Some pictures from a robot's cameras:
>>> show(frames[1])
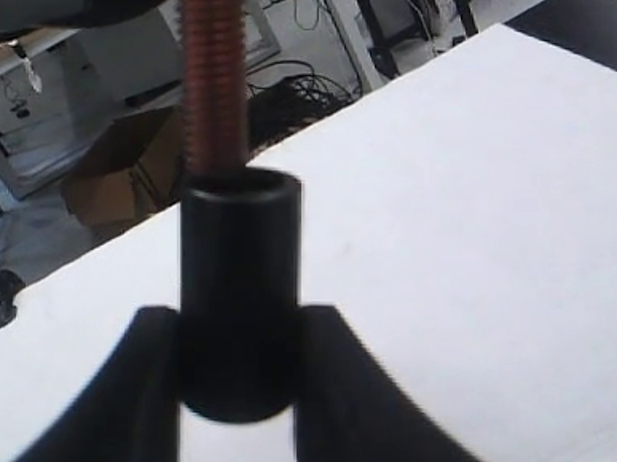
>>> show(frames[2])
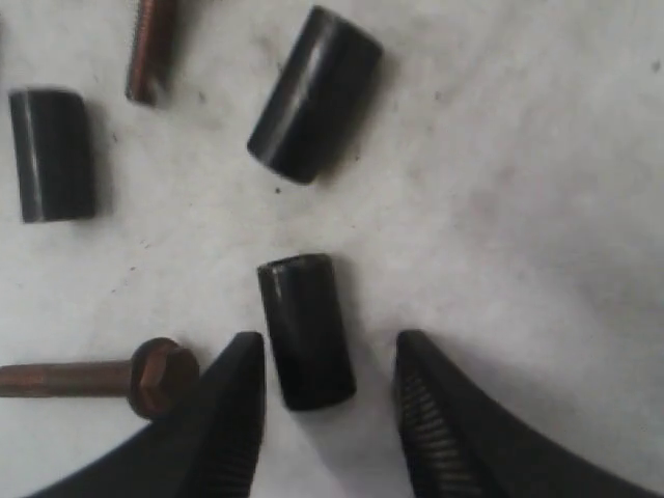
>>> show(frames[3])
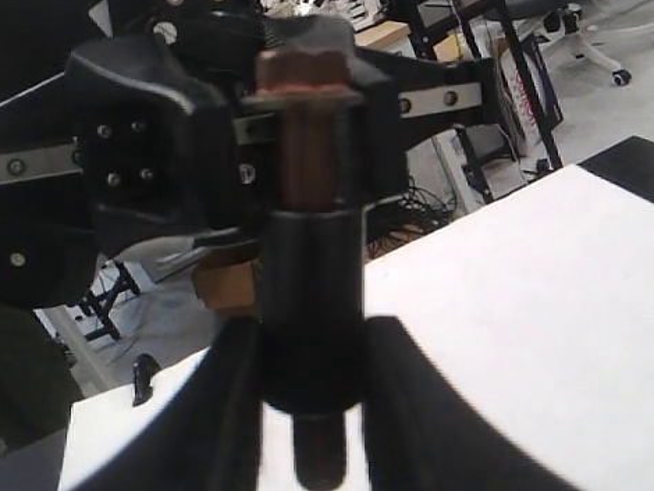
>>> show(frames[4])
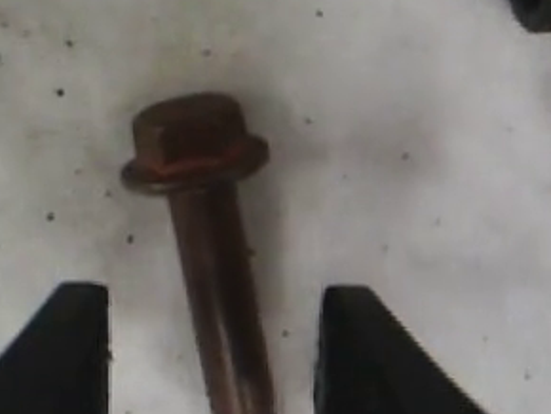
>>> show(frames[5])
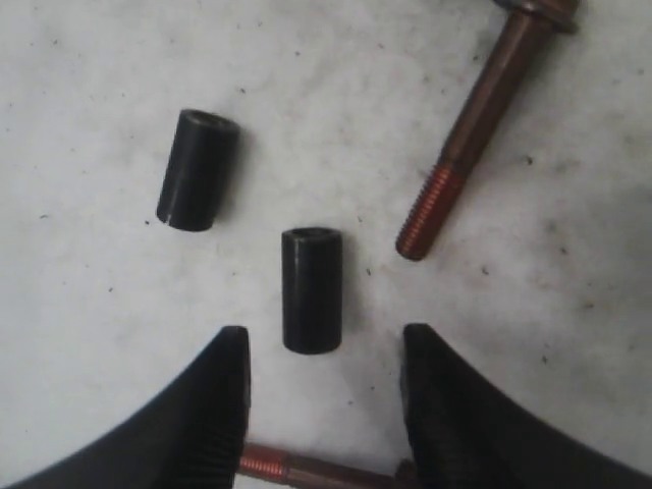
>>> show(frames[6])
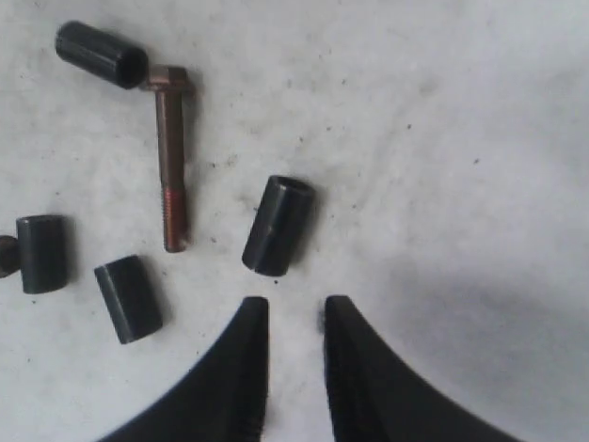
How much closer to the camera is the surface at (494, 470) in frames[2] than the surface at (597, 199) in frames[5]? 5.8 centimetres
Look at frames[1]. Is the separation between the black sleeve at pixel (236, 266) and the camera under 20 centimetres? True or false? True
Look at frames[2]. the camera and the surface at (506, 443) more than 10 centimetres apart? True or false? False
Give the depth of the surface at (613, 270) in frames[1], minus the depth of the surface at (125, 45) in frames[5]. 27.5 centimetres
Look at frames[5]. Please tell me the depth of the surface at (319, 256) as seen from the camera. 13.8 centimetres
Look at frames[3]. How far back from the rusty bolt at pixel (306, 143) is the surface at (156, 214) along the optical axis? 2.9 centimetres
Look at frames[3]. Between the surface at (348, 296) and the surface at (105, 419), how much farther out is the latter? 59.7 centimetres
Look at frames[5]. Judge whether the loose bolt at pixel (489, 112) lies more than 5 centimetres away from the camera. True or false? True
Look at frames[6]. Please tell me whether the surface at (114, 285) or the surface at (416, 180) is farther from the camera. The surface at (114, 285)
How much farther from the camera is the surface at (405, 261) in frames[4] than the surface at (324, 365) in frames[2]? 3.0 centimetres
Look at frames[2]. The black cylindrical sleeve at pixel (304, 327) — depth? 11.0 centimetres
